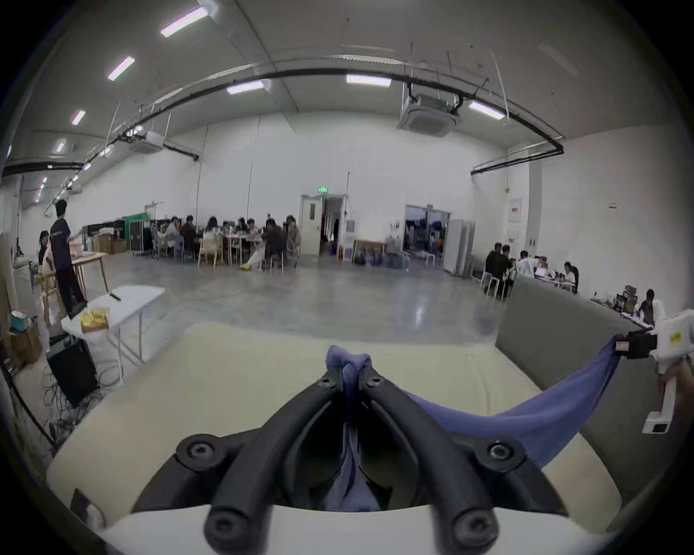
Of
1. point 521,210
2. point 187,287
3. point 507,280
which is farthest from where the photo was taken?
point 521,210

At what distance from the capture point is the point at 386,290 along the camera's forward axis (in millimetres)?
3963

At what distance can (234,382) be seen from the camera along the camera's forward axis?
0.690 meters

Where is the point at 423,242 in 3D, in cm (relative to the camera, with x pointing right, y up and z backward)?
(269.5, 126.3, -693.9)

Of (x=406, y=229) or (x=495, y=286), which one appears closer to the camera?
(x=495, y=286)

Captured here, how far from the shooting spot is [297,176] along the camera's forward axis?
20.222 feet

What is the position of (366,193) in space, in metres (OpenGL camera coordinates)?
(0.630, 2.751, -6.307)

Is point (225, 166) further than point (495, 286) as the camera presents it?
Yes

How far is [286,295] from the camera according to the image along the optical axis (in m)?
3.147

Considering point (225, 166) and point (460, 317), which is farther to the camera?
point (225, 166)

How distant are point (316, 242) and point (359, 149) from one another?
11.423 feet

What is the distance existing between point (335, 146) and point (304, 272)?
176.47 inches

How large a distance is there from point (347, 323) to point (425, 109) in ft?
11.807

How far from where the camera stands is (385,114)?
549.0 cm

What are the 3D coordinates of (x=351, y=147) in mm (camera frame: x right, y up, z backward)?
(139, 4306, -5915)

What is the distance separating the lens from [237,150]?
19.083ft

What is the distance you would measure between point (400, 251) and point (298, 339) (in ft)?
18.667

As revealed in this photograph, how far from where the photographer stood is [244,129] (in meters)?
5.616

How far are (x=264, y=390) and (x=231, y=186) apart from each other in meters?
7.628

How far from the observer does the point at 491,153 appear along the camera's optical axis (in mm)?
5650

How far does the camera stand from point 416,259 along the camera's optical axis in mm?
7102

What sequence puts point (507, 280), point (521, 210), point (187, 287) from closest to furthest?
point (187, 287) → point (507, 280) → point (521, 210)

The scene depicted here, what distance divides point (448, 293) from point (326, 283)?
261.8cm
